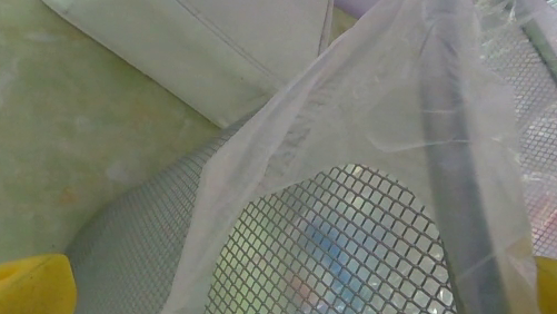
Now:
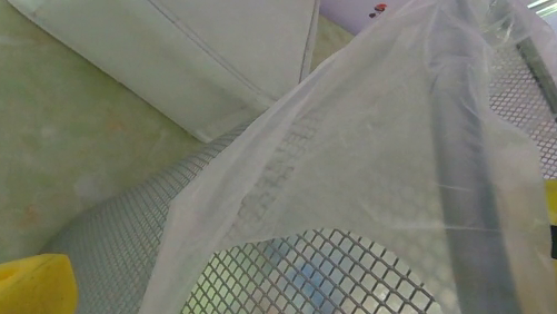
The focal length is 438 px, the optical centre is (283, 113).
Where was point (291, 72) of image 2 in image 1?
[308, 61]
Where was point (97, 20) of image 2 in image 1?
[123, 15]
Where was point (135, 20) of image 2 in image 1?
[158, 14]
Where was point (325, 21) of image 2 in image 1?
[341, 14]
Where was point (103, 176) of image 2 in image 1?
[133, 161]
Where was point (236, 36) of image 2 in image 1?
[253, 27]
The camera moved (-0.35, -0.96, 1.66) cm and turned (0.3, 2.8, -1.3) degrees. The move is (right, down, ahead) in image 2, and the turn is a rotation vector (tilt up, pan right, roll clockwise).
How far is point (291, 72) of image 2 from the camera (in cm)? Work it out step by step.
Match in image 1: (308, 61)
Lens distortion: small
With the camera's turn undone = (308, 61) rotated by (-0.3, -2.8, 1.3) degrees = (288, 64)
Parallax in y = 64 - 72 = -8 px, too small to triangulate
Estimated depth ~ 40.0 cm
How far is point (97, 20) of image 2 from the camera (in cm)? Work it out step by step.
Match in image 1: (123, 15)
Lens distortion: small
With the camera's turn undone = (123, 15) rotated by (-0.3, -2.8, 1.3) degrees = (101, 12)
Parallax in y = 12 - 20 = -8 px, too small to triangulate
Estimated depth ~ 30.7 cm
